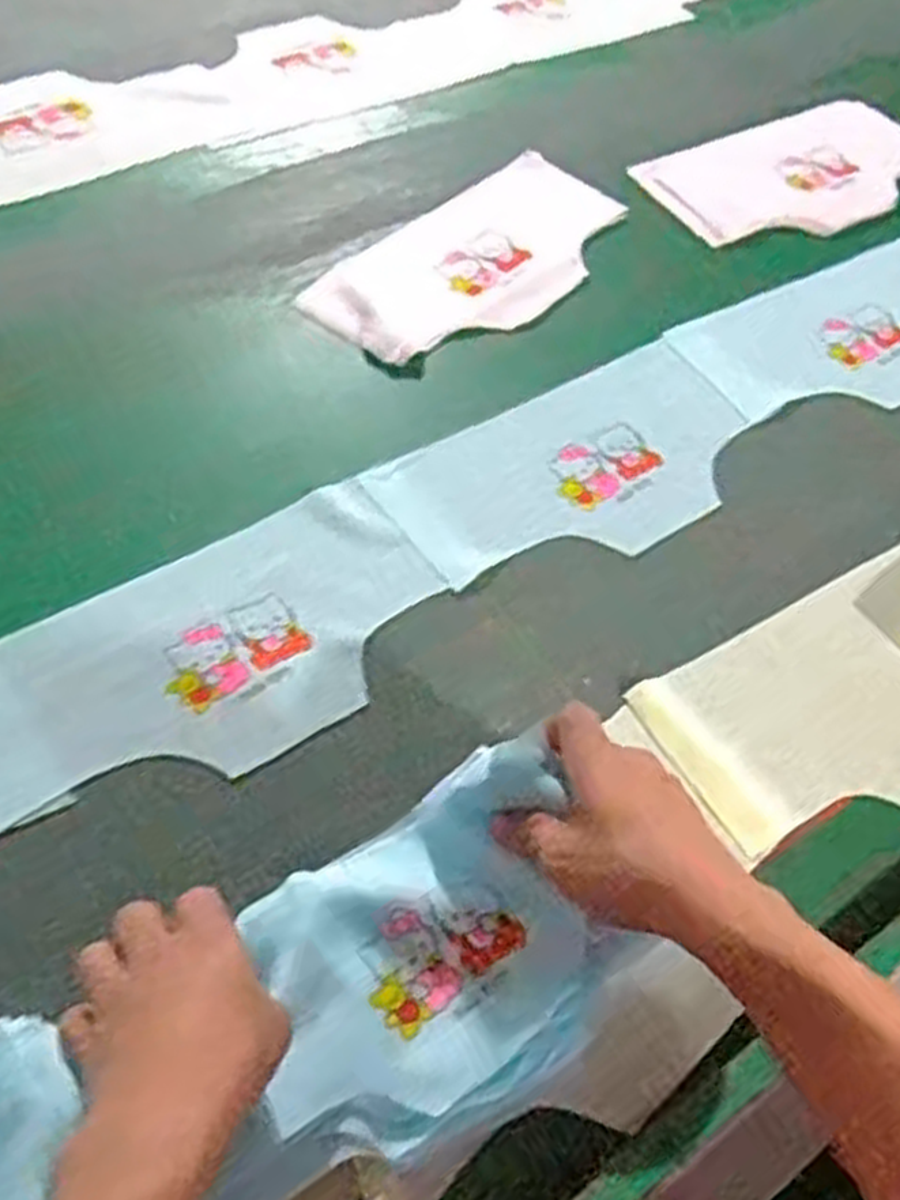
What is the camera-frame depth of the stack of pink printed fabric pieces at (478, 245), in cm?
87.2
